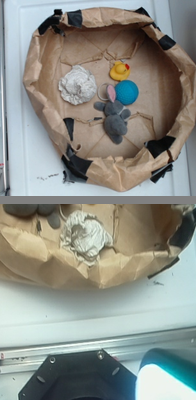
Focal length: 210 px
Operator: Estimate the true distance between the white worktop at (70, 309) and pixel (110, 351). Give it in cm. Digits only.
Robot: 7.3
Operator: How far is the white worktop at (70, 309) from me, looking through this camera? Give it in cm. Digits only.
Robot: 26.9
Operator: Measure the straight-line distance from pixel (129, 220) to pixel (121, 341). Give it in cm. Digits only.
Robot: 15.8
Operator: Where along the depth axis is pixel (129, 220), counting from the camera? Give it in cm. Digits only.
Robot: 28.6
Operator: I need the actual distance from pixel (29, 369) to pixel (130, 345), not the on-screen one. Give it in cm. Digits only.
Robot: 13.3
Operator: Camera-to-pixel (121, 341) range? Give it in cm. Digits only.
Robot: 28.3
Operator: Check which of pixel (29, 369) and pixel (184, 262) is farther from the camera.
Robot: pixel (184, 262)
